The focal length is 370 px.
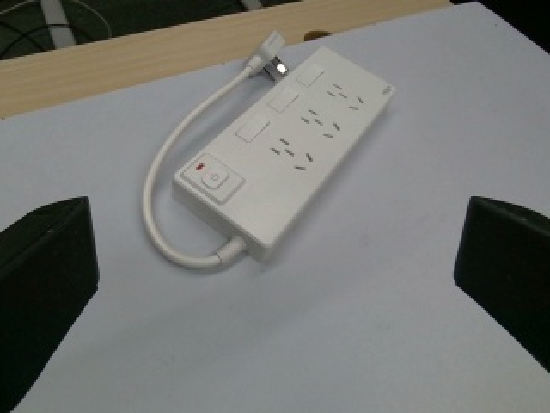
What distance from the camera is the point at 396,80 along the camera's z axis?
0.398 metres

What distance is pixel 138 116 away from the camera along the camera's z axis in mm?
310

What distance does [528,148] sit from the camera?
38.2 cm

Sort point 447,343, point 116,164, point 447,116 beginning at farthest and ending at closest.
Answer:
1. point 447,116
2. point 116,164
3. point 447,343

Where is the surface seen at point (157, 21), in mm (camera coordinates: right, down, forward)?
(-457, -716, 1413)

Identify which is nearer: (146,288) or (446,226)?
(146,288)

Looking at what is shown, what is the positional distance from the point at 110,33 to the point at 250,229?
1391 mm

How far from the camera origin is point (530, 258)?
7.8 centimetres

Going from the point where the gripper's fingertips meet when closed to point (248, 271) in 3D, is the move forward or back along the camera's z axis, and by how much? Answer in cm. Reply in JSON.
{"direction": "forward", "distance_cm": 14.4}

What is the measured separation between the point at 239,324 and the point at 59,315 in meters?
0.173

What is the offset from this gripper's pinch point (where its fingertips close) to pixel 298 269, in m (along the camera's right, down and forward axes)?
(0.013, 0.042, 0.152)

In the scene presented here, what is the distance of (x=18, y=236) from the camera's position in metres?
0.068

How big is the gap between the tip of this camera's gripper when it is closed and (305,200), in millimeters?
156

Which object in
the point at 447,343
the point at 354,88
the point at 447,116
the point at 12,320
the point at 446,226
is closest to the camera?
the point at 12,320

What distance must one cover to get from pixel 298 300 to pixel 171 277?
0.283 feet

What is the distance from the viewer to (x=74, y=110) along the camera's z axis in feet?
0.984

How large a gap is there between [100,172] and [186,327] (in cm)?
13.5

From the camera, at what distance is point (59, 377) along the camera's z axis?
0.201m

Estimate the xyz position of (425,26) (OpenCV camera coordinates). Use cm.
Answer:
(18.2, -21.8, 46.3)

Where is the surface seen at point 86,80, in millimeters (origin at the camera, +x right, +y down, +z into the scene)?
(-182, -122, 349)

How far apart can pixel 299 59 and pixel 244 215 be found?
211 millimetres

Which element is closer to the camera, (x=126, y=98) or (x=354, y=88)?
(x=126, y=98)

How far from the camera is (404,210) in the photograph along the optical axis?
12.23 inches

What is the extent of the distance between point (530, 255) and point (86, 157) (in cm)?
28.4

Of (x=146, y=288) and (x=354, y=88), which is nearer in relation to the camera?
(x=146, y=288)

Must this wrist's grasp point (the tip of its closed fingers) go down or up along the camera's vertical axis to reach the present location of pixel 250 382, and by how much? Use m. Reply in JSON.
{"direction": "down", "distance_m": 0.103}

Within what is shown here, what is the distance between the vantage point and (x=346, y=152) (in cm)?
29.9
